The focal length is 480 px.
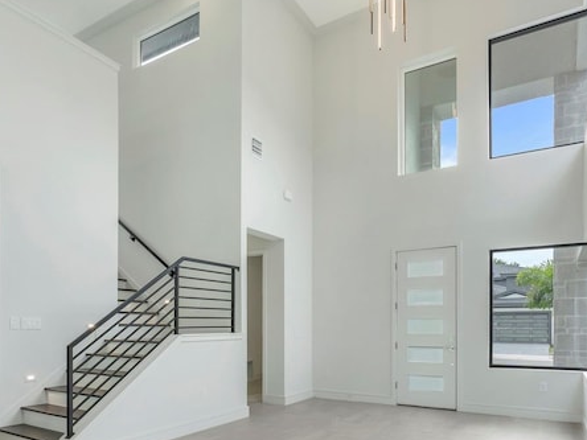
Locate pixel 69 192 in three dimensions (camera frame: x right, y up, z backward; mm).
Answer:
(-2476, 301, -5308)

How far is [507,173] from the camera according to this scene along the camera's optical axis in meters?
6.28

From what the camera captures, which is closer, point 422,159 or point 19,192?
point 19,192

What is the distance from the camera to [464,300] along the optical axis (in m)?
6.31

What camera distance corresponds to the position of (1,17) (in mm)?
4857

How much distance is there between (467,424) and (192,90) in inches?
222

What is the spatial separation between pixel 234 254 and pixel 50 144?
2.41 meters

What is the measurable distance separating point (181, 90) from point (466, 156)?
4.14m

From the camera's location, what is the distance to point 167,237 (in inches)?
267

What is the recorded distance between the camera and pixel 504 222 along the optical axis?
245 inches

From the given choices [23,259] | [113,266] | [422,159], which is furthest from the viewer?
[422,159]

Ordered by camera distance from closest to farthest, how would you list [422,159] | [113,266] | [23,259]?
[23,259] < [113,266] < [422,159]

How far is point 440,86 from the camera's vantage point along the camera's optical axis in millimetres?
7068

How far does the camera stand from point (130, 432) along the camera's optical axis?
4.38 metres

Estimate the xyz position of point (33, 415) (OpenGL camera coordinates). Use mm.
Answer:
(-2509, -1893, -4541)

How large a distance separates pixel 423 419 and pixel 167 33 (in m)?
6.65

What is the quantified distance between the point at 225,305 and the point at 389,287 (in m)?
2.38

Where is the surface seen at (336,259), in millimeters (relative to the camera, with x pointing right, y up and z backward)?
(670, -624, -7419)

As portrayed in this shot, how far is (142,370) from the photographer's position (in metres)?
4.58

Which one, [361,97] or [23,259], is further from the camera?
[361,97]

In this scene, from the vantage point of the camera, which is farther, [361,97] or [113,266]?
[361,97]

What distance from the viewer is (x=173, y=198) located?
679 cm

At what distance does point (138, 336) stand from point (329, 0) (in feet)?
18.2
